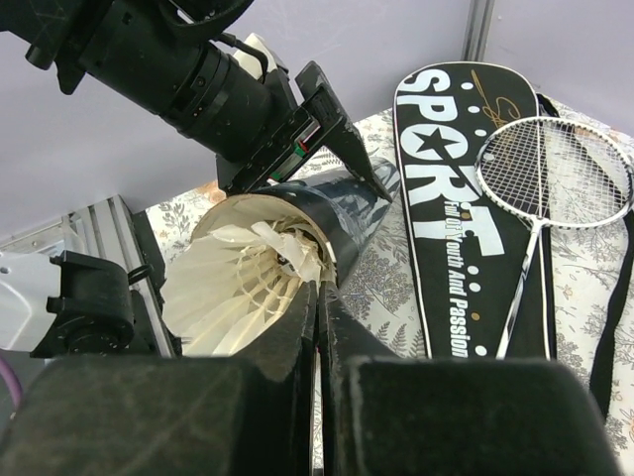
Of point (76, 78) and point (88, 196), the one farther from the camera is point (88, 196).
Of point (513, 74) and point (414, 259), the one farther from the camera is point (513, 74).
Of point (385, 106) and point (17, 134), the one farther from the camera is point (385, 106).
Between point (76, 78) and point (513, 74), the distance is 72.7 centimeters.
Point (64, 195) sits 58.0 centimeters from the camera.
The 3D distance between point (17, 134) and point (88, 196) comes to 12.8 centimeters.
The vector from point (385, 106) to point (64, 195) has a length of 59.2 centimeters.
